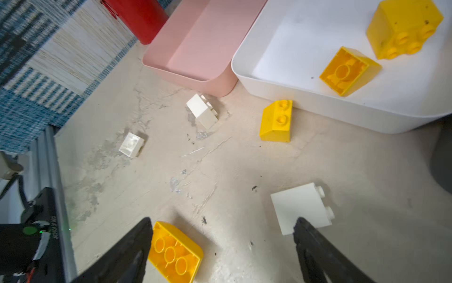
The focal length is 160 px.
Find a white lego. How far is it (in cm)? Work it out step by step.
Location: (300, 208)
Edges: (276, 216), (323, 203)
Span in the image = √((323 - 276)² + (216 - 203)²) = 49 px
Actual span ≈ 3.9 cm
Distance = focal length × actual span / span in the image = 160 × 3.9 / 49 = 12.7 cm
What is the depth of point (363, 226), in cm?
12.6
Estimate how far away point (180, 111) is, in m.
0.254
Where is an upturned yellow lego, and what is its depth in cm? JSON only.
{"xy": [175, 252], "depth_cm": 15.5}
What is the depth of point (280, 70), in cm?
20.7
